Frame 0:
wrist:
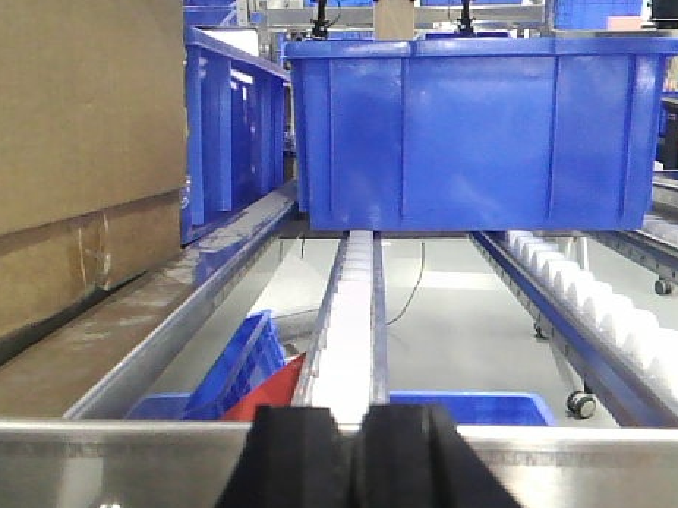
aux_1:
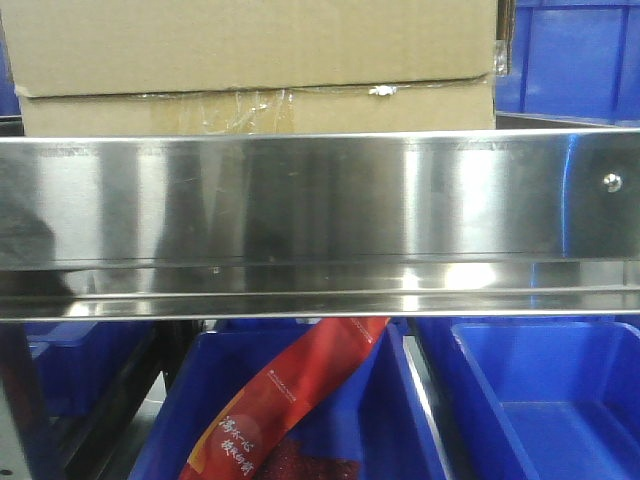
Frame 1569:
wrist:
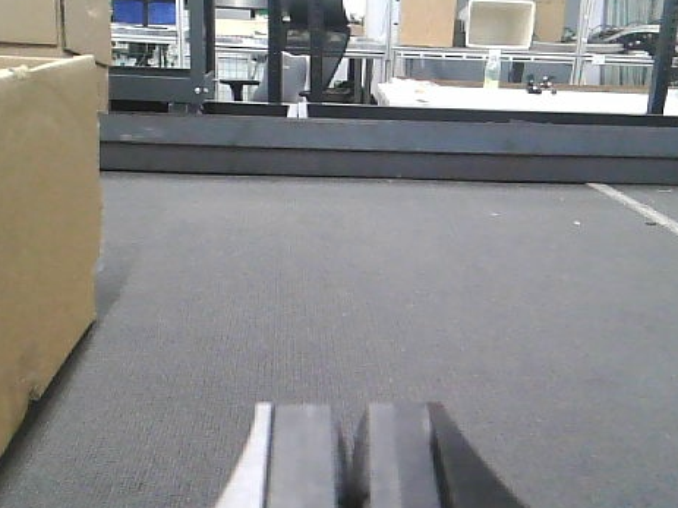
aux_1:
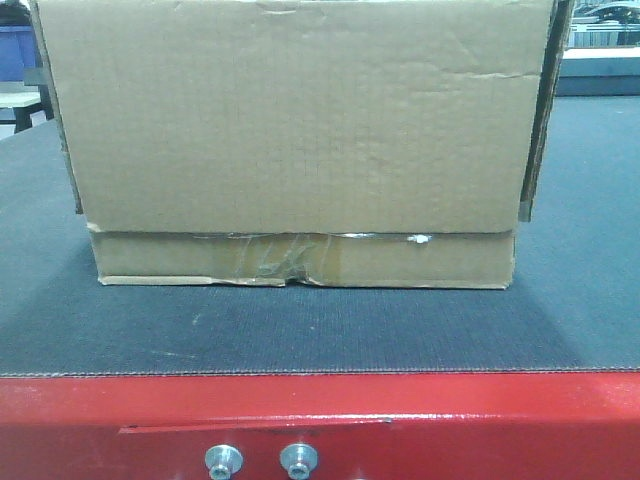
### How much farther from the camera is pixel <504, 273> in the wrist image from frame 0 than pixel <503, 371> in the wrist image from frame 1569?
22.2 cm

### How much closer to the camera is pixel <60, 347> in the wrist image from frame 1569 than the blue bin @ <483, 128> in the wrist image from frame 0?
21.0 cm

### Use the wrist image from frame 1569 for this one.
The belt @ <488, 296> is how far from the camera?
61.3 cm

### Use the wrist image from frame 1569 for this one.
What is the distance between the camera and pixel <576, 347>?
52.4 cm

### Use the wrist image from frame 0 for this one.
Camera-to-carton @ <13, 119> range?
30.8 cm

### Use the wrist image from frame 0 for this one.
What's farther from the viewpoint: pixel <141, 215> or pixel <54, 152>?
Pixel <141, 215>

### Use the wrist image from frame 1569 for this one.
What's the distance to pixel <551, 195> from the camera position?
94.5 cm

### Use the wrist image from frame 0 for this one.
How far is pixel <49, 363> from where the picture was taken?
29.1 cm

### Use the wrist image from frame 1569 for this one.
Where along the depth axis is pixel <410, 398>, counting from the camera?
44.6 cm

